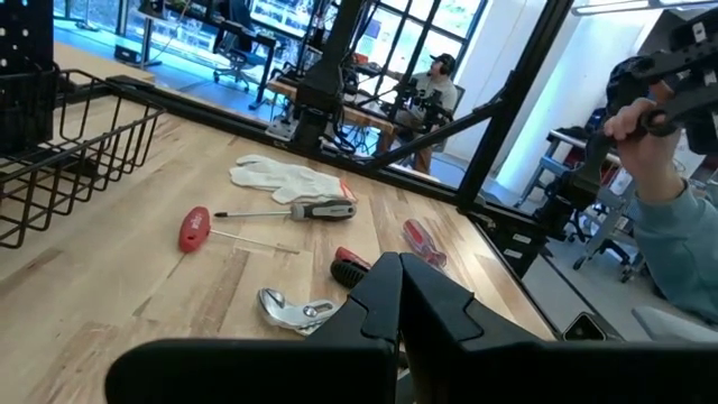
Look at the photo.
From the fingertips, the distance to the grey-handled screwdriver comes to 0.357 m.
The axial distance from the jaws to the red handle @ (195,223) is 0.211 m.
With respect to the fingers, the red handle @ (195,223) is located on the left.
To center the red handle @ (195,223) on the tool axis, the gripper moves 0.165 m to the left and 0.075 m down.
